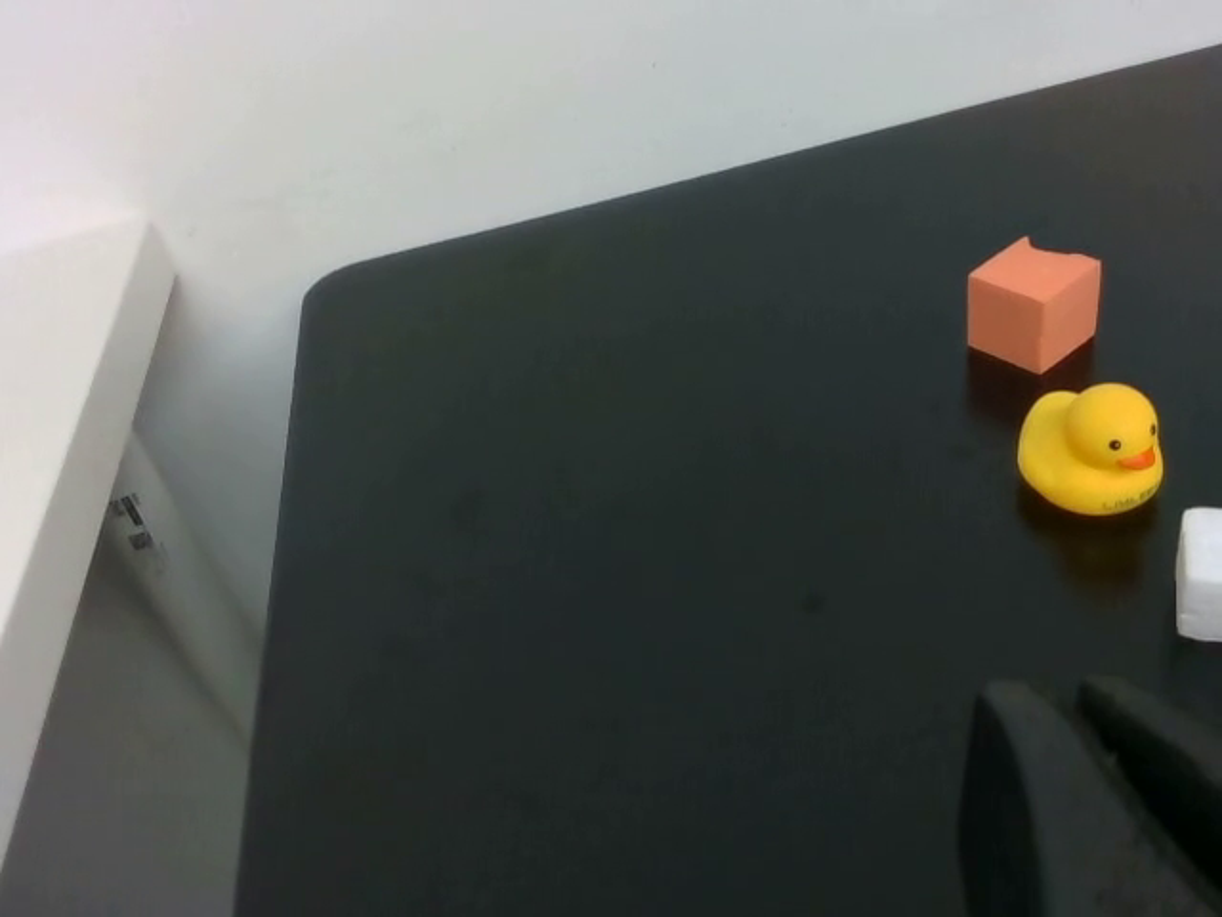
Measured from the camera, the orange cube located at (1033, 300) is 49.1cm away.
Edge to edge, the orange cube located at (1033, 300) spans 5.6cm.
